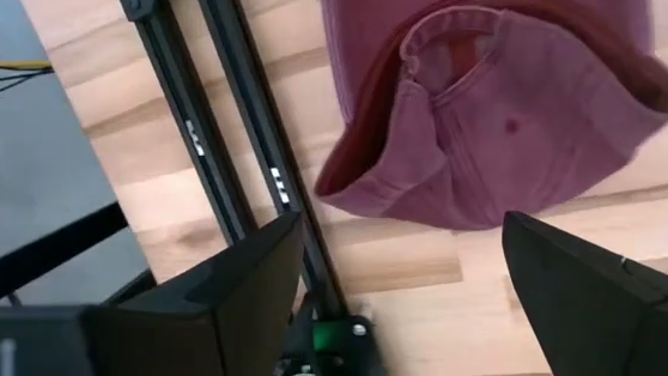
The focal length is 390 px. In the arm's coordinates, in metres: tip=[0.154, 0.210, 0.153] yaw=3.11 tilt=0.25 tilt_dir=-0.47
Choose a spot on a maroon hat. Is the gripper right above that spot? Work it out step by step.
Maroon hat: at (504, 86)
Where the gripper would land: (437, 145)
Gap right in the picture ≈ 0.038 m
Gap up in the picture ≈ 0.033 m
Picture right, in the arm's axes = (cos(yaw), sin(yaw)) = (cos(3.11), sin(3.11)) = (-1.000, 0.032)
Picture up, in the arm's axes = (-sin(yaw), cos(yaw)) = (-0.032, -1.000)
Move = gap right * picture right + gap up * picture up = 0.038 * (-1.000, 0.032) + 0.033 * (-0.032, -1.000) = (-0.039, -0.032) m
Goal = tip + move = (0.154, 0.210) + (-0.039, -0.032) = (0.115, 0.178) m
Distance to move = sqrt((-0.039)^2 + (-0.032)^2) = 0.050 m
Lined up (within 0.02 m)? 0.050 >= 0.02, so no
